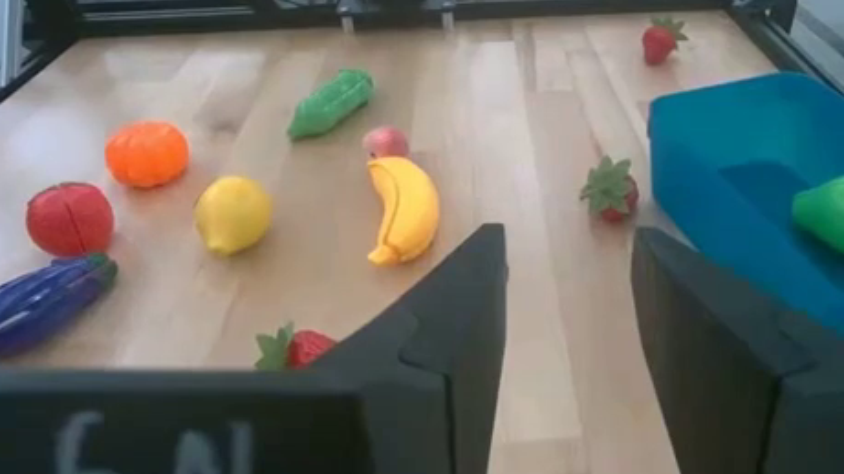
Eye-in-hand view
From the camera's view, which of right or left makes the statement 'the pink ball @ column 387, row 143 lies to the ___ of the blue tupperware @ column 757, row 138' untrue?
right
To close the gap between the blue tupperware and the strawberry @ column 610, row 191 by moving only the blue tupperware, which way should the arm slide it in the image, left or right?
left
If this image had been mistakenly mirrored left-to-right, on which side of the strawberry @ column 610, row 191 would the pink ball appear, right or left?
right
